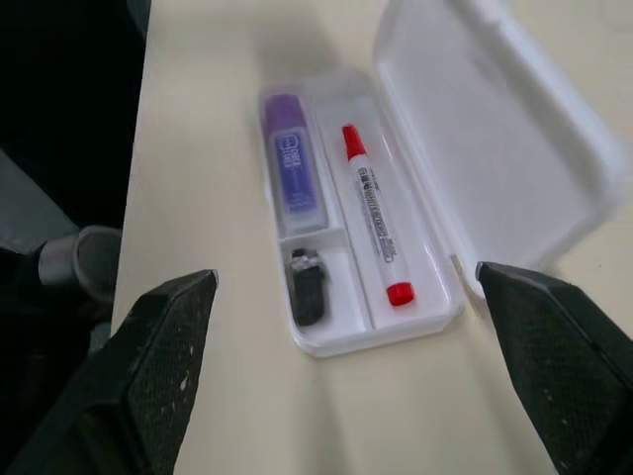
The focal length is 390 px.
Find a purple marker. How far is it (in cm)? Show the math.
Location: (300, 200)
Opposite edges: (272, 168), (311, 159)
Size in pixels = sqrt((311 - 272)^2 + (168 - 159)^2) = 40 px
True size ≈ 2.6 cm
Depth = focal length * true size / size in pixels = 390 * 2.6 / 40 = 25.4 cm
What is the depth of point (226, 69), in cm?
33.7
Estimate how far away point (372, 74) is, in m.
0.315
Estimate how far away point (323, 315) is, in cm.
21.3
